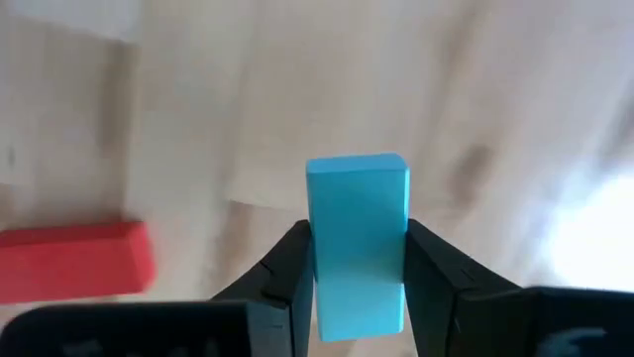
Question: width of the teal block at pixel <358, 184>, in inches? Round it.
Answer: Just about 1in.

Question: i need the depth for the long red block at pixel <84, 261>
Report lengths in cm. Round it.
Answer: 13cm.

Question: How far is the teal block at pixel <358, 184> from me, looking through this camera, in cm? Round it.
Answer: I'd estimate 9cm.

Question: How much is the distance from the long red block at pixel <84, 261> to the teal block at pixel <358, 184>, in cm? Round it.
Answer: It comes to 12cm.

